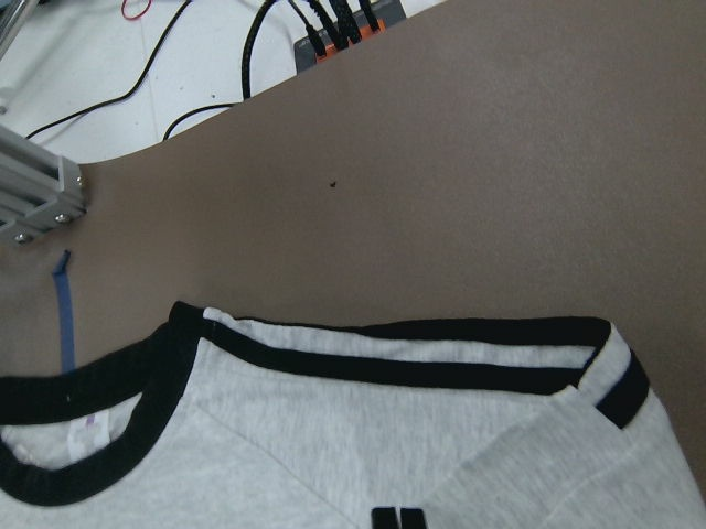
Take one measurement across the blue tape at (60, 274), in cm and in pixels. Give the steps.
Physical size: about 7.3 cm
Edges: (60, 258), (66, 372)
Apparent size = sqrt((66 - 60)^2 + (372 - 258)^2) = 114 px
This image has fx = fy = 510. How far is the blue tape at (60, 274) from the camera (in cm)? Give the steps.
Depth = focal length * physical size / apparent size = 510 * 7.3 / 114 = 32.7 cm
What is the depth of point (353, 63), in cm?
29.6
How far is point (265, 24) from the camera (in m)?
0.47
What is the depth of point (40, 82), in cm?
56.2
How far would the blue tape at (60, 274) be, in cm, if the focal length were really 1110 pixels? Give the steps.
Depth = focal length * physical size / apparent size = 1110 * 7.3 / 114 = 71.1 cm
